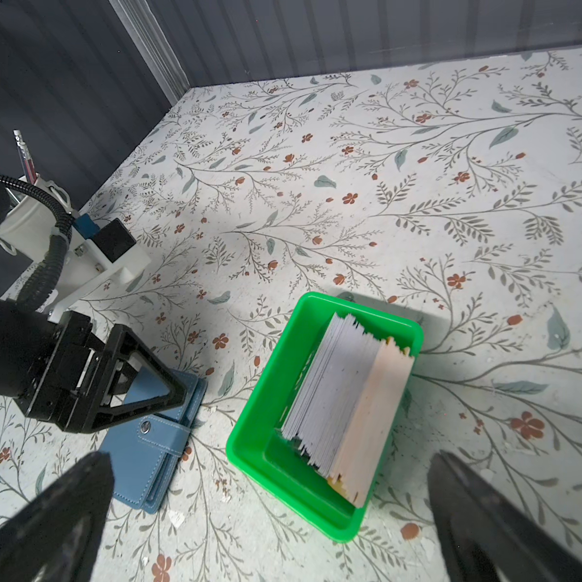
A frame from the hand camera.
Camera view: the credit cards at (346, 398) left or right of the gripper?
right
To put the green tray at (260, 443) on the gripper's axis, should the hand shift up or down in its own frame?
down
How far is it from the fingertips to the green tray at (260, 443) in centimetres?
15.2
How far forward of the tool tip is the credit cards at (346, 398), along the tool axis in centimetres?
8.9
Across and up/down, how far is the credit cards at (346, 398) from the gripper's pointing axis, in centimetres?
right 4.9, down 6.3
